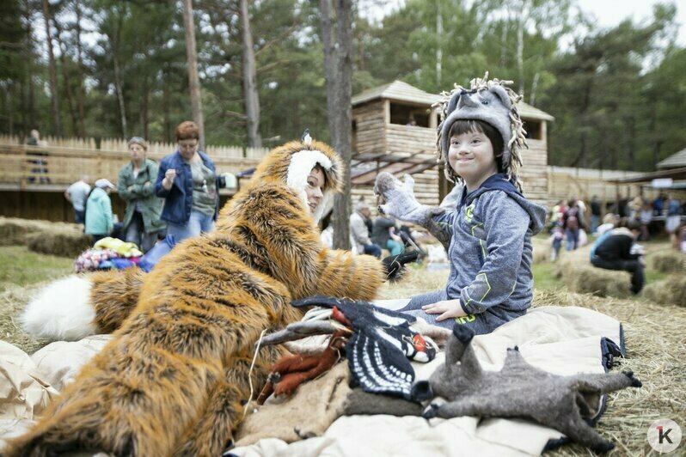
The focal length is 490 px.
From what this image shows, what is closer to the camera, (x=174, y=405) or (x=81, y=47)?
(x=174, y=405)

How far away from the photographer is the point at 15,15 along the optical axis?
70.4 ft

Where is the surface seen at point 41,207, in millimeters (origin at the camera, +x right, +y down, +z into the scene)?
(-9192, -643, 14922)

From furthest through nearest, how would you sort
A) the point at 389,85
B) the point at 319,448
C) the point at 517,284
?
the point at 389,85, the point at 517,284, the point at 319,448

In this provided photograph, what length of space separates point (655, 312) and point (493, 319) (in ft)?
8.91

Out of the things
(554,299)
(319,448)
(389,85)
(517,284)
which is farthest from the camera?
(389,85)

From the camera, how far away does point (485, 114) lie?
250 cm

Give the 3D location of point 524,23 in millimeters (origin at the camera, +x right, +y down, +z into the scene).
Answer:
(9793, -11043, 26344)

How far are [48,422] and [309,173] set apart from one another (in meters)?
1.72

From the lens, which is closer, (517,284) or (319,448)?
(319,448)

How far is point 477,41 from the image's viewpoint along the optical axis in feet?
83.4

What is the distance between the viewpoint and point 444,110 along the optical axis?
2822 millimetres

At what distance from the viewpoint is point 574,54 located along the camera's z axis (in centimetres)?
3189

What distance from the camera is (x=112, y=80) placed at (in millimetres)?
25250

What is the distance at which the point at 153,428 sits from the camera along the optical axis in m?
1.49

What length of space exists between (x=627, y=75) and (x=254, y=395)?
3602 cm

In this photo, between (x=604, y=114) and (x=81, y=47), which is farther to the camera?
(x=604, y=114)

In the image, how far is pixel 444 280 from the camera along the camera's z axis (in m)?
6.06

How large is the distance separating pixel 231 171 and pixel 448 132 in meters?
14.2

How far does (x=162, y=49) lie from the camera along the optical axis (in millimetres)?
22516

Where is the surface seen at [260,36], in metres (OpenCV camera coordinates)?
(-3.61, -8.37, 21.31)

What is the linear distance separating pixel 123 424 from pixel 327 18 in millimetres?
7661

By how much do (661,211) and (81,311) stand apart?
72.5 feet
